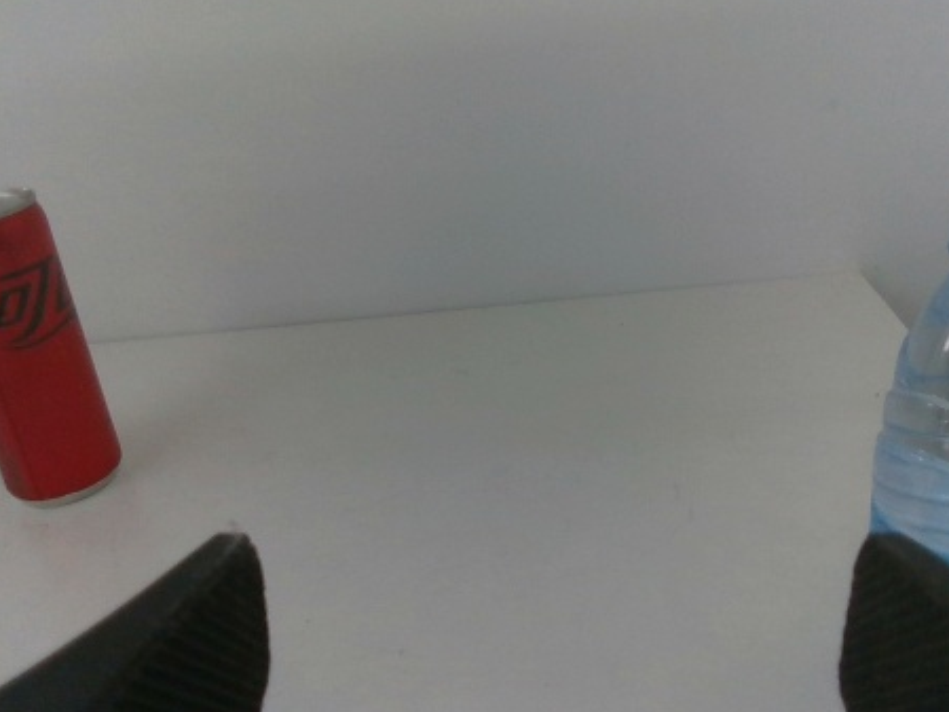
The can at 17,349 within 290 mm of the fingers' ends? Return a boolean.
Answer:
False
